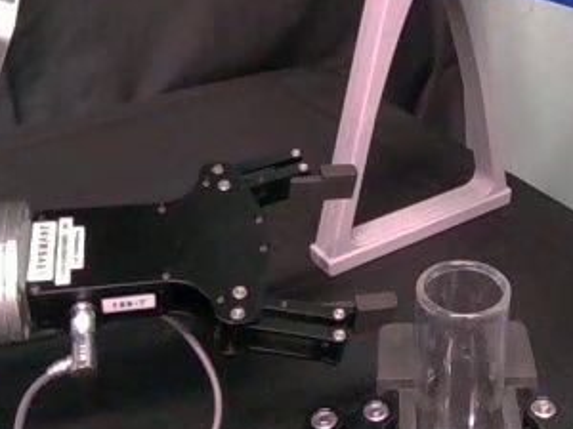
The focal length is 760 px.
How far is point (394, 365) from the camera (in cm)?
14.4
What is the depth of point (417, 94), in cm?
95.8
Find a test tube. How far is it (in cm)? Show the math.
Position in the image: (463, 298)
Opposite edges: (419, 380), (505, 380)
Size in pixels = 505 - 419 = 86 px
Actual size ~ 1.6 cm
Depth = focal length * actual size / size in pixels = 760 * 1.6 / 86 = 14.1 cm
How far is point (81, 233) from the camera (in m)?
0.31
